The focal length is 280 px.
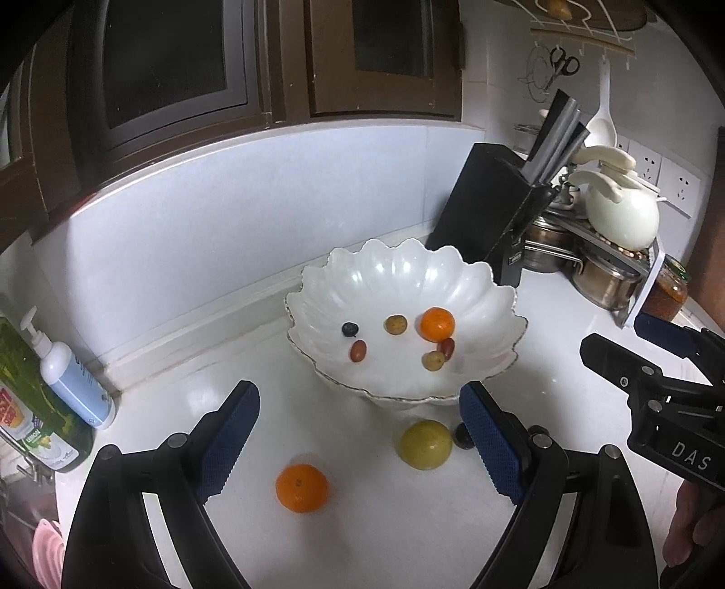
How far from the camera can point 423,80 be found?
389 mm

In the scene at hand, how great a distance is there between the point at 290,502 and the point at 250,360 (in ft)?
0.658

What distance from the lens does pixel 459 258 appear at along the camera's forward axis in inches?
15.60

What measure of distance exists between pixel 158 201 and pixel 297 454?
307 mm

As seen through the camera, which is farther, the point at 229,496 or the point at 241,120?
the point at 241,120

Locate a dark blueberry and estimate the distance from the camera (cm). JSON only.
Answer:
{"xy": [349, 329], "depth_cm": 35.0}

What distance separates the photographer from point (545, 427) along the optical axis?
24.3 cm

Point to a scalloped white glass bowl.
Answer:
[399, 276]

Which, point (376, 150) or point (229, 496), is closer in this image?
point (229, 496)

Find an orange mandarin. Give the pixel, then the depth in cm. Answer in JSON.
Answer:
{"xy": [437, 324], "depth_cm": 32.7}

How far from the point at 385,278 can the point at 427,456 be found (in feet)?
0.892

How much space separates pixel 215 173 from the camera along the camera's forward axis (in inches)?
10.11

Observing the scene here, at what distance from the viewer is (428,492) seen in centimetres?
21.1

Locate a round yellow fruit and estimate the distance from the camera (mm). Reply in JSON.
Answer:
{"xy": [425, 444], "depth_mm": 214}

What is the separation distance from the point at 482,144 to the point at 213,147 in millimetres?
350

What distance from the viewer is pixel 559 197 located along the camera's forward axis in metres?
0.382

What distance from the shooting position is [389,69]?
0.346 meters

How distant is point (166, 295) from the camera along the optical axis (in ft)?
0.961

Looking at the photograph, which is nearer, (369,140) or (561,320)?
(369,140)

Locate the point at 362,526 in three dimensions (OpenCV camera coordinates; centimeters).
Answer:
(0.2, 19.1, 18.9)

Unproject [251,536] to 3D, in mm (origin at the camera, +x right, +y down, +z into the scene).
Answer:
(-98, 208, 175)

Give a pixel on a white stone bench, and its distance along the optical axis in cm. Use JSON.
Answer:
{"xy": [408, 534], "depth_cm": 18.0}
